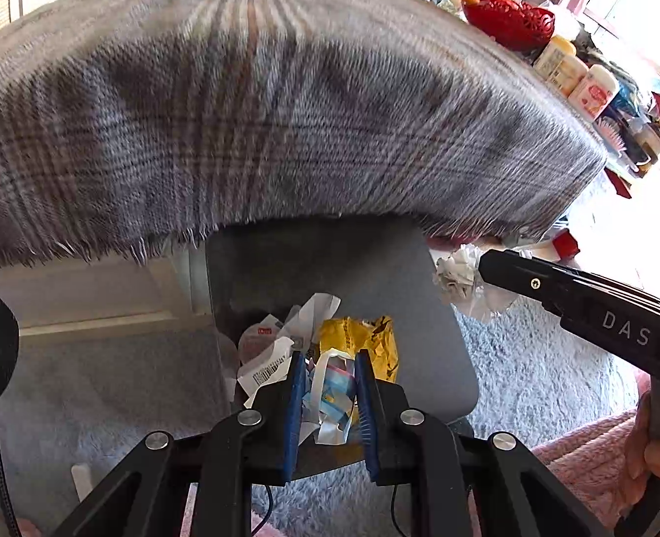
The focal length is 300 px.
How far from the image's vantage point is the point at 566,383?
529 mm

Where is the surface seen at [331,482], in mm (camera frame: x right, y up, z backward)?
(2, -294, -344)

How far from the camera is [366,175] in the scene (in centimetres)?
19.7

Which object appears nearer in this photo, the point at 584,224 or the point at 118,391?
the point at 118,391

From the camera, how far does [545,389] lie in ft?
1.662

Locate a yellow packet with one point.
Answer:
(360, 336)

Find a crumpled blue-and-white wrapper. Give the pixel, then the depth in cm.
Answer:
(331, 395), 10.4 cm

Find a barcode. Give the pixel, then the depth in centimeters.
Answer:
[264,368], 25.2 centimeters

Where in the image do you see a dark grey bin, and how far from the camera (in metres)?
[430, 321], 0.254 metres

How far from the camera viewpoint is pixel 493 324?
549mm

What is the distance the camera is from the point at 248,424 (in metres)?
0.071

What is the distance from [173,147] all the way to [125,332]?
13.22 inches

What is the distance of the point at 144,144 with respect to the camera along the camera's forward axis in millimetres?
120

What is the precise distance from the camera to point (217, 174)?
0.158 m

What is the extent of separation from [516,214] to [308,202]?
0.240 m

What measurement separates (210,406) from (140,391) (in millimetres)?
103

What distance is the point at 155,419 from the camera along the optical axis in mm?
320

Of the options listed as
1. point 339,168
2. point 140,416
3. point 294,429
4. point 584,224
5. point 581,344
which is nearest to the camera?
point 294,429

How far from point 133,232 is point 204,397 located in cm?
27.5

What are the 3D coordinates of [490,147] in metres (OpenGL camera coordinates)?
(0.118, 0.091, -0.191)

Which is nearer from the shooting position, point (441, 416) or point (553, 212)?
point (441, 416)
